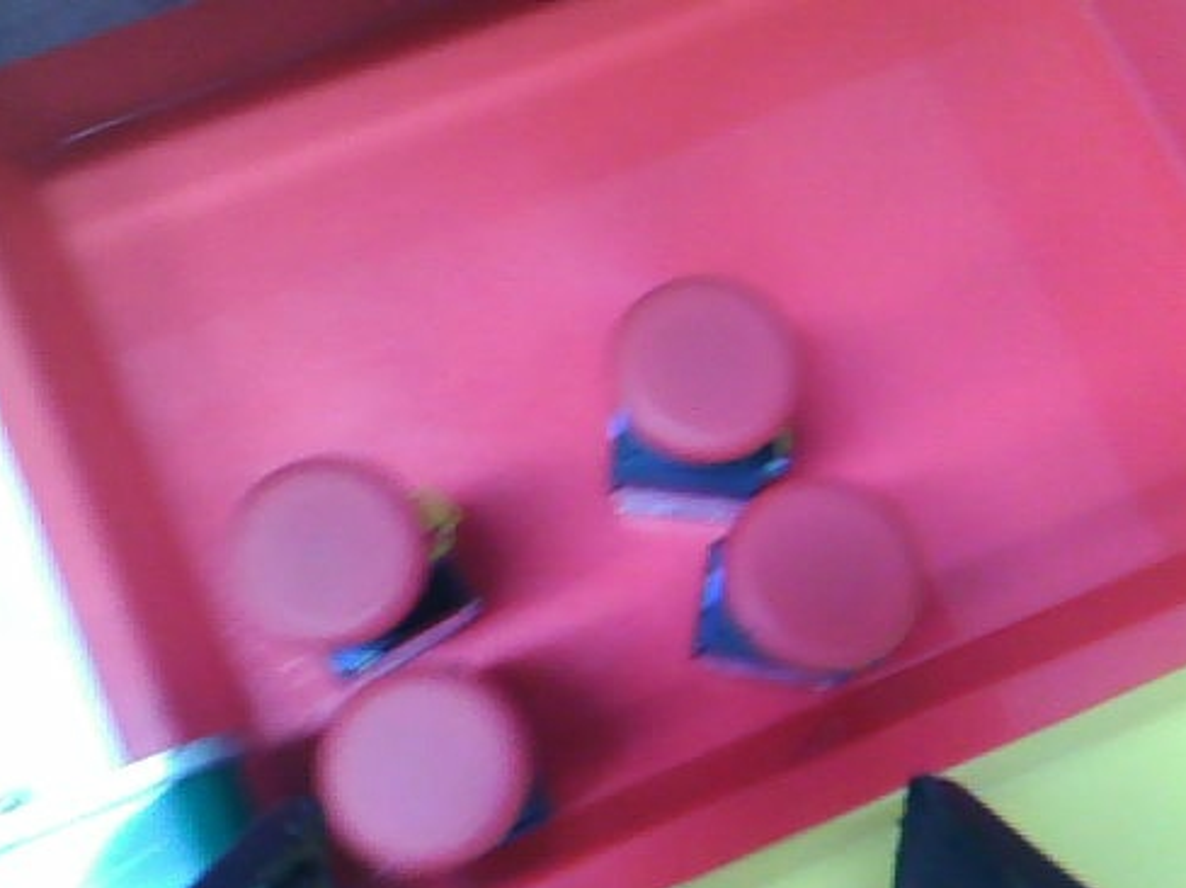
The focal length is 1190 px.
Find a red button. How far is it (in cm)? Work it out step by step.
Location: (428, 753)
Opposite edges: (316, 771), (532, 771)
Apparent size = 532 − 316 = 216 px
Real size ≈ 4.0 cm
Distance = focal length × real size / apparent size = 1190 × 4.0 / 216 = 22.0 cm
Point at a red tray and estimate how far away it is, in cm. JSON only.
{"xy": [1068, 241], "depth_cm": 32.4}
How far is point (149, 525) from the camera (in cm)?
29.3
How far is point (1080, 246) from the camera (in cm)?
32.4
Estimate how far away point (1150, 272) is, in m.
0.323
